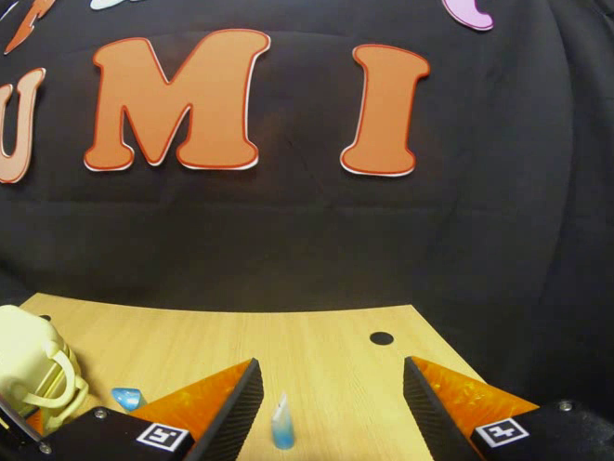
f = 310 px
Taking depth into account, the spot at pixel (519, 365) and the spot at pixel (421, 135) are 0.798 metres apart.
The spot at pixel (557, 197) is at a depth of 0.527 metres.
The distance between the lens and the spot at pixel (140, 331) is 0.579 metres.
Measured from the camera, the spot at pixel (519, 365) is 0.634 metres away.
Seen from the camera, the spot at pixel (421, 135) lies at a depth of 0.578 metres.
